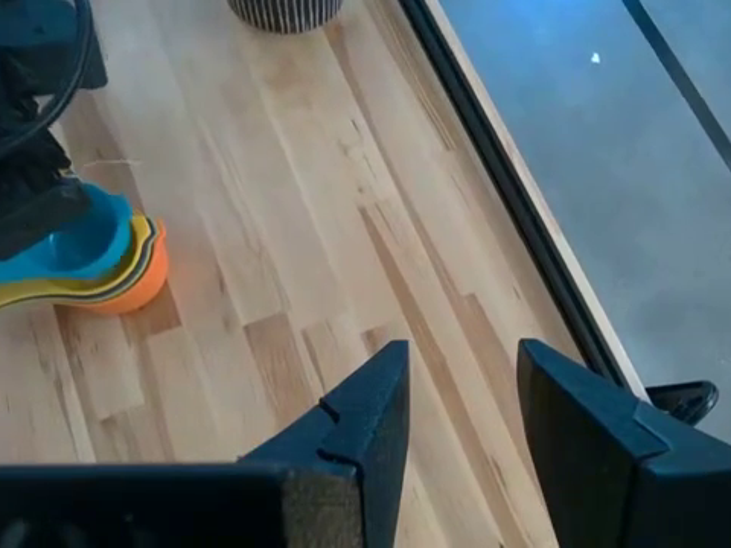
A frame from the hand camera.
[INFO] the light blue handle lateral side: left
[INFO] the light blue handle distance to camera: 34.9 centimetres
